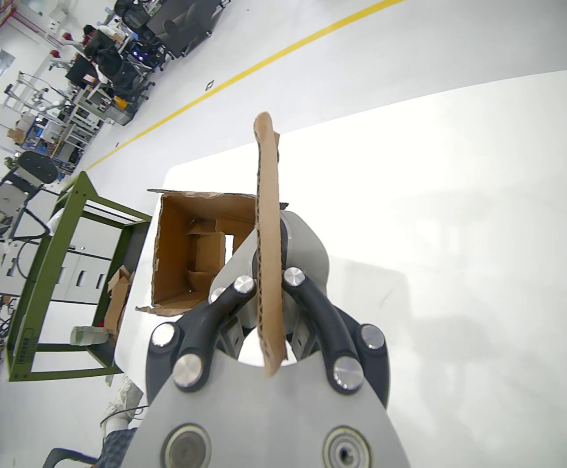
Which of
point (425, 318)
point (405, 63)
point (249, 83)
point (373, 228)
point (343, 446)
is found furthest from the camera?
point (249, 83)

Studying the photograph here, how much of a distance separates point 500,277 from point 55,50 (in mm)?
5975

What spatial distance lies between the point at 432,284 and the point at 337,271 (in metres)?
0.114

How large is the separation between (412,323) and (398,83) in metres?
1.230

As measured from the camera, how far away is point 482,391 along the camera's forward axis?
7.06 inches

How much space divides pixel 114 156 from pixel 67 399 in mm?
3339

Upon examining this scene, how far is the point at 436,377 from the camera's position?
0.670 feet

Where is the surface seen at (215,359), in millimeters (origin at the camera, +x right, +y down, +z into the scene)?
(-18, 40, 62)

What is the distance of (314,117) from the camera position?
1250 mm

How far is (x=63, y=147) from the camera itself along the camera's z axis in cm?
401.6

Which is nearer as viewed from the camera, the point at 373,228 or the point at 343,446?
the point at 343,446

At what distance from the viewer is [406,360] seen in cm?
22.5

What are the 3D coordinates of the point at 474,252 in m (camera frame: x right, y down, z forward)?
(0.221, 0.028, 0.216)

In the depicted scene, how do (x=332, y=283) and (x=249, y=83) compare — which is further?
(x=249, y=83)

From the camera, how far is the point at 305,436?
0.046 meters

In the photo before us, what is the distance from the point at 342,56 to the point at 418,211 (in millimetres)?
1489

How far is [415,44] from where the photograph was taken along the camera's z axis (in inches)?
39.54

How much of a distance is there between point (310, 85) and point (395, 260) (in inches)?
57.54

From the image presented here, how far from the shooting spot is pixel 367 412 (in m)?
0.051

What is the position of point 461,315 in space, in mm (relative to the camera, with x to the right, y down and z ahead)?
(200, 94, 208)

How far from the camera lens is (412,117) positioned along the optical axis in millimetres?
295

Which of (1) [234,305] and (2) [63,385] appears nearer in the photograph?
(1) [234,305]

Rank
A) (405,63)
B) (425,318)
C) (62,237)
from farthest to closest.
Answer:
(405,63) > (62,237) > (425,318)
